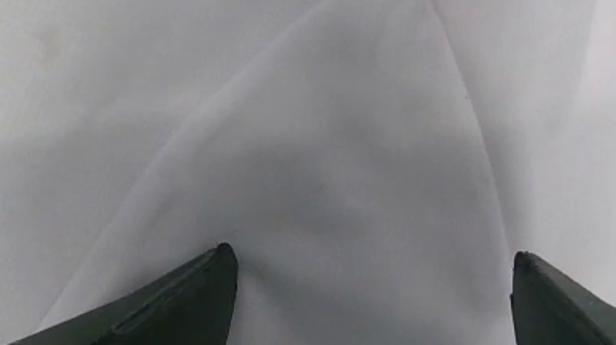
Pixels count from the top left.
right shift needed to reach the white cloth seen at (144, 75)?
no
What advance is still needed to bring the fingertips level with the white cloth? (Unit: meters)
0.023m
